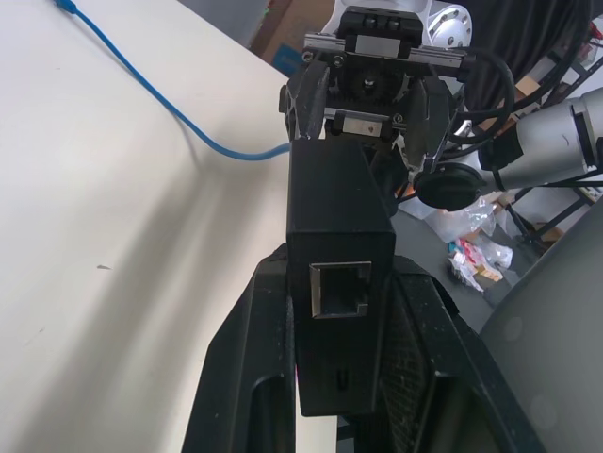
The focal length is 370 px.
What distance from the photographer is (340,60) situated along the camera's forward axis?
0.193 meters

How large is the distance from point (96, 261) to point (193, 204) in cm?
9.3

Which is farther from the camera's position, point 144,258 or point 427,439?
point 144,258

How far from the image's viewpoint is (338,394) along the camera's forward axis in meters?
0.088

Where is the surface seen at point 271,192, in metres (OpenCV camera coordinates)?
(-0.029, -0.035, 0.362)

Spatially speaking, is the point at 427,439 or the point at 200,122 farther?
the point at 200,122

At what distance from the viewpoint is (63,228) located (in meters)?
0.214

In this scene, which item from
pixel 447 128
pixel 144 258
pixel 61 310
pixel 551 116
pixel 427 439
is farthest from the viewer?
pixel 551 116

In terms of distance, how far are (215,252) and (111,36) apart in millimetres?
280

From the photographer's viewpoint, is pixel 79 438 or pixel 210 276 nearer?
pixel 79 438

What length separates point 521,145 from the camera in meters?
0.324

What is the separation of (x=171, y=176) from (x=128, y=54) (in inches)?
6.95

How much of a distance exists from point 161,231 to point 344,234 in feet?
0.695

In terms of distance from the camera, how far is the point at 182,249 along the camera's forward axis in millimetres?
255

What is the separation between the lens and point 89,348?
0.180 meters

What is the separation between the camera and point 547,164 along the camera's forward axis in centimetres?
31.9

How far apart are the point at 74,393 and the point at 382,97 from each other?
8.20 inches

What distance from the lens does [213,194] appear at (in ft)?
1.025

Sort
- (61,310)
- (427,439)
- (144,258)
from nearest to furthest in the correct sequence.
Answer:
1. (427,439)
2. (61,310)
3. (144,258)

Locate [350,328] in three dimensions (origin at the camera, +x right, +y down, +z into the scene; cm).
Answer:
(1.0, 2.1, 7.9)

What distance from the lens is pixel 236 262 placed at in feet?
0.904

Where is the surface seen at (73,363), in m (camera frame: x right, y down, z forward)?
(-0.107, 0.064, 0.172)

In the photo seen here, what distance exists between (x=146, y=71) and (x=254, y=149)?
5.34 inches
